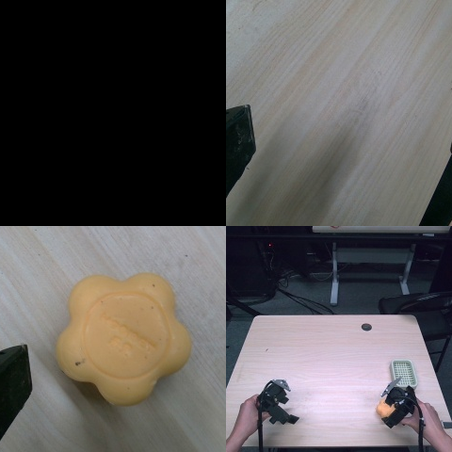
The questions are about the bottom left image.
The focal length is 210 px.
Prompt: Who's farther from the camera here, point (212, 294) or point (62, 355)? Tell me briefly.
Response: Probably point (212, 294).

Prompt: How far away does the soap @ (122, 338) sit from the point where this was shot? I need it in millimetres. Tell me briefly.
Response: Approximately 89 millimeters.

Prompt: Which is the more faraway one, point (119, 316) or point (101, 247)? Answer in a sentence.
Response: The farther one is point (101, 247).

Prompt: I need to know which is nearer the camera, point (37, 297) or point (168, 332). Tell me briefly.
Response: Point (168, 332), it seems.

Prompt: I'd like the distance from the camera to point (188, 267). I need it in millimetres. Tell me briefly.
Response: Somewhere near 127 millimeters.

Prompt: How far apart are point (62, 355) and the soap @ (122, 338) in real space, point to point? I need it in millimetres. Answer in a sentence.
Response: I'd say 27 millimeters.

